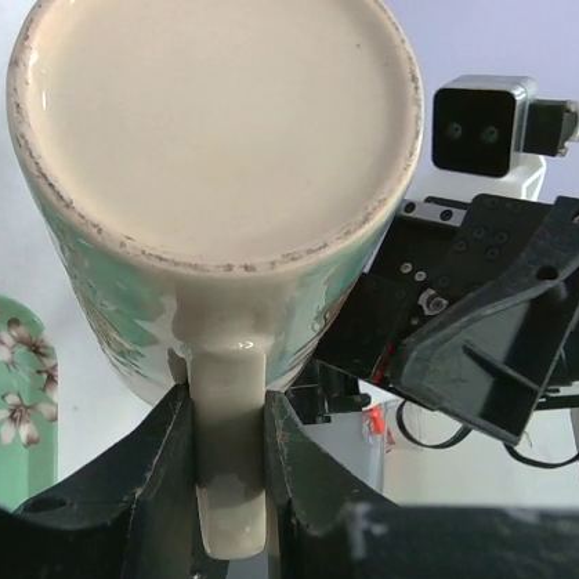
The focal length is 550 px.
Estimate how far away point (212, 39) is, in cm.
10.1
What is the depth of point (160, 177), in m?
0.095
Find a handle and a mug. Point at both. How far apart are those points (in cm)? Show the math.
Handle: at (228, 376), depth ≈ 12.0 cm
Mug: at (219, 151), depth ≈ 9.7 cm
Difference across the image ≈ 4.2 cm
Depth difference = 12.0 − 9.7 = 2.3 cm
Total distance = √(difference across the image² + depth difference²) = √(4.2² + 2.3²) = 4.8 cm
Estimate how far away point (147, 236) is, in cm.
9.3
